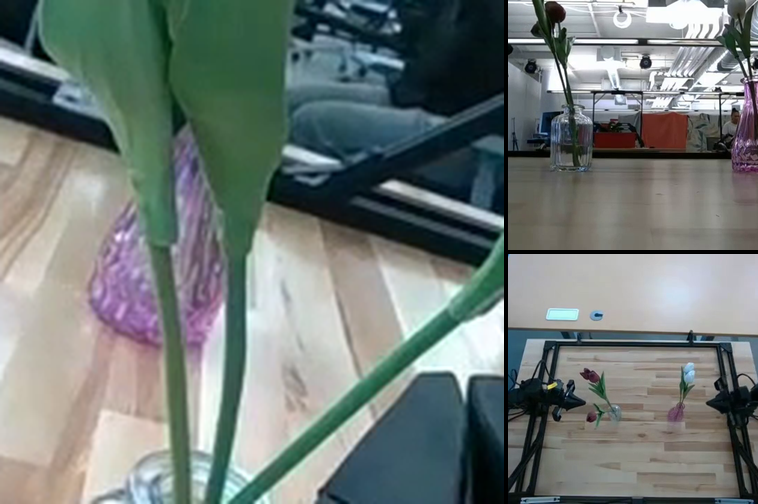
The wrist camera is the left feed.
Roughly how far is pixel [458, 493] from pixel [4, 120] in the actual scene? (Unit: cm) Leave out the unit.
70.6
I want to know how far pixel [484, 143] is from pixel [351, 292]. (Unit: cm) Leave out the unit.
20.3
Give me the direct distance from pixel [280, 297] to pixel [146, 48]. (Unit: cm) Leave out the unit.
48.5
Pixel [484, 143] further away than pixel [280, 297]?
Yes
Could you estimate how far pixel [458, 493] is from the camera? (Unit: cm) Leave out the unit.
7.3
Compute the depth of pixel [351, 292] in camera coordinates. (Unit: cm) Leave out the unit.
67.1
